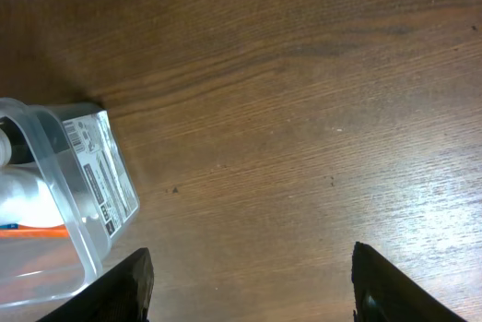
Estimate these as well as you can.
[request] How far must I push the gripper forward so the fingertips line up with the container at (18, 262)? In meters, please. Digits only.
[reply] 0.170
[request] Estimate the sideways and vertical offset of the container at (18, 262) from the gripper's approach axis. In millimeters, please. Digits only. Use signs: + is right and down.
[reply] (-241, 168)
